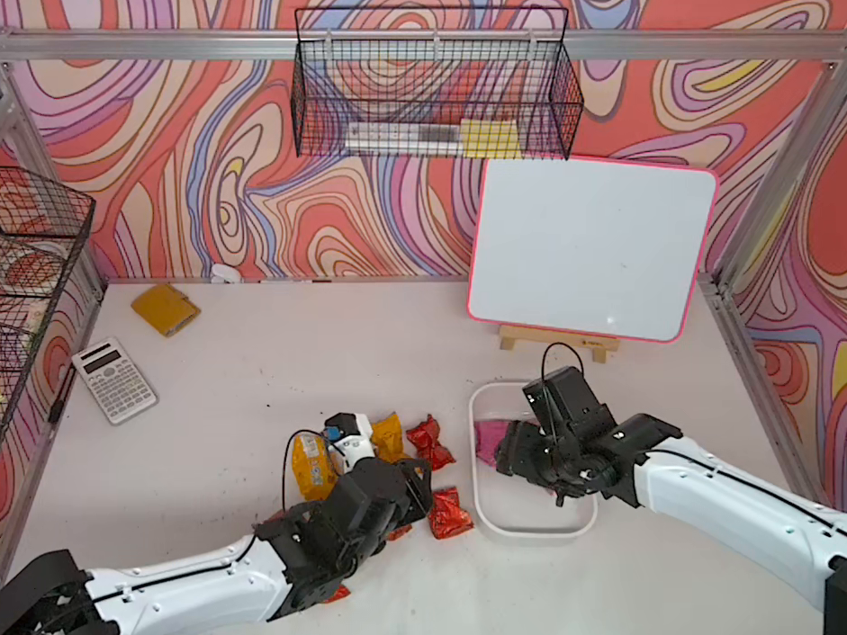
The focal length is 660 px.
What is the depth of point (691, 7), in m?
0.905
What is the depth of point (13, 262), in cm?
88.1
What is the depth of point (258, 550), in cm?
58.9
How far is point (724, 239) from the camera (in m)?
1.210
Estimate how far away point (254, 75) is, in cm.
97.2
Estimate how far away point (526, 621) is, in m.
0.841
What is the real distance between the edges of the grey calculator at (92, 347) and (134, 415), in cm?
15.6
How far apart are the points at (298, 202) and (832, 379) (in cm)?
88.0
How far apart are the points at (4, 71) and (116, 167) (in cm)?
20.5
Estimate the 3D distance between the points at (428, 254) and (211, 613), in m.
0.827
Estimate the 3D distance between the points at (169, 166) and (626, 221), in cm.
74.2
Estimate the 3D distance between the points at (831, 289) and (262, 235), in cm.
91.2
